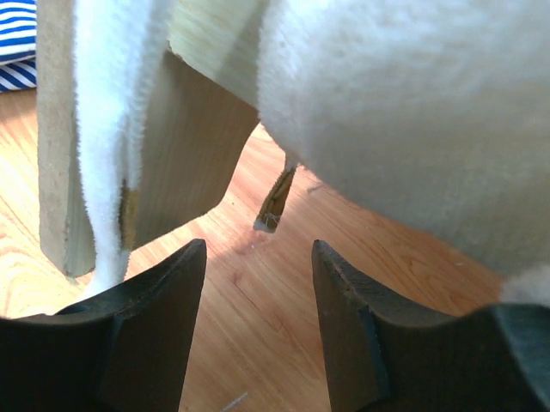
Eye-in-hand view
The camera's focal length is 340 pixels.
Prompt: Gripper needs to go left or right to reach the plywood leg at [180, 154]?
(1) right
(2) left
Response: (2) left

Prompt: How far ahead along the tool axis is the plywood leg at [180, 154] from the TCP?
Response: 0.6 cm.

